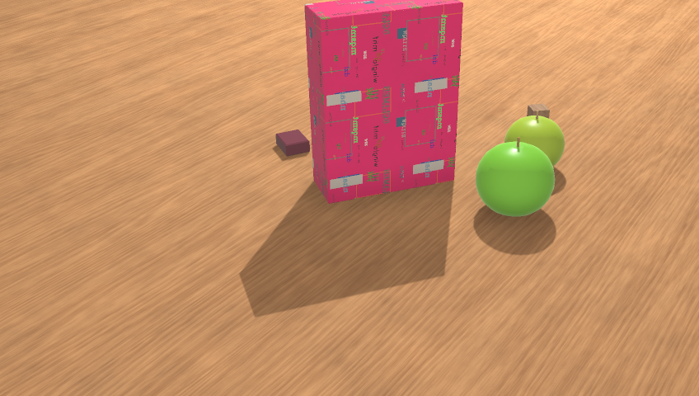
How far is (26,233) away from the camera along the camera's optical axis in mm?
796

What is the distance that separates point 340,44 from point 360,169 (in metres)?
0.144

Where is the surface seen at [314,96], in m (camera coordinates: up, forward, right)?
(0.109, 0.808, -0.037)

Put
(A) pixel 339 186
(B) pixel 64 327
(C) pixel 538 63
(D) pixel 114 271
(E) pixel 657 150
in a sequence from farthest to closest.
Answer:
1. (C) pixel 538 63
2. (E) pixel 657 150
3. (A) pixel 339 186
4. (D) pixel 114 271
5. (B) pixel 64 327

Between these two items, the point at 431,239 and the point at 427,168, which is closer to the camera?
the point at 431,239

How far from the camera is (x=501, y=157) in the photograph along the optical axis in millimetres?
768

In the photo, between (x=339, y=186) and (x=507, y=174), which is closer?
(x=507, y=174)

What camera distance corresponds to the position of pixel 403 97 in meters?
0.802

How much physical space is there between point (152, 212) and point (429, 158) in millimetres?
311

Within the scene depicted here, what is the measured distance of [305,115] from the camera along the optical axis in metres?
1.048

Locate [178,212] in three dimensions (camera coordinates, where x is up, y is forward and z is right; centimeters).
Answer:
(-1.6, 82.6, -18.6)

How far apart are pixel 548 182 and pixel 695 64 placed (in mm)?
575

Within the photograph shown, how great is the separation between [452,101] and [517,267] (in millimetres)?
205

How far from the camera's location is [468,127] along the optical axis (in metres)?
1.002

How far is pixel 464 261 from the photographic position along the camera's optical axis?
2.398 ft

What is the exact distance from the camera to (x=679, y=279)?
0.699m

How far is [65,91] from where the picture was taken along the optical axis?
45.21 inches
